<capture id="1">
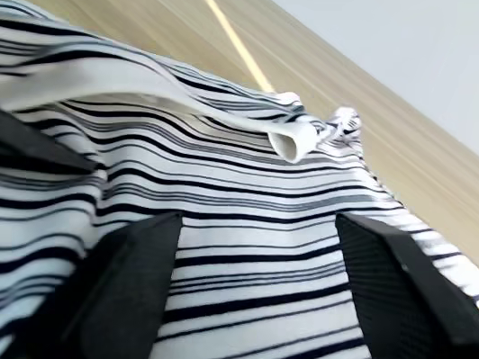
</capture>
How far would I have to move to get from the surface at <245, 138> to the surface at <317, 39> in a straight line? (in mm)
451
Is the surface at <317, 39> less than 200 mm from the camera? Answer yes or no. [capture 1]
No.
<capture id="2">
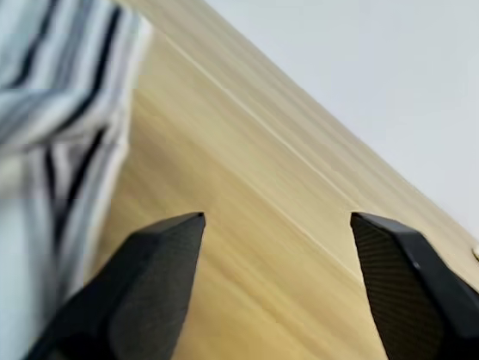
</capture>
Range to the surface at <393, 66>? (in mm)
486
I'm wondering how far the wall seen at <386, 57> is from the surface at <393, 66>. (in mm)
22
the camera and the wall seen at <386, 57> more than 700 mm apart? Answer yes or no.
No.
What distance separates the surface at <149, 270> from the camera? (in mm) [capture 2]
63
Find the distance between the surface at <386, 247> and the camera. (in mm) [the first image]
66
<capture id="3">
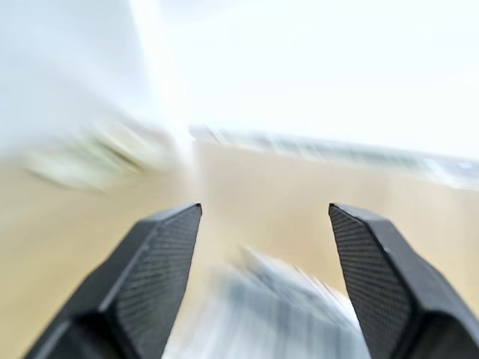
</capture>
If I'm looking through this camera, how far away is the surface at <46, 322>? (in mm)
193
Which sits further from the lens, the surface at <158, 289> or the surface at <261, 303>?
surface at <261, 303>
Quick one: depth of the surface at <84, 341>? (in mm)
47
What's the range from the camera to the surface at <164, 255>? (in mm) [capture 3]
69
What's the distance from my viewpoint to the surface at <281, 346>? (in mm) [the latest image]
176
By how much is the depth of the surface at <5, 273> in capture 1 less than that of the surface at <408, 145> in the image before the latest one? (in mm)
442
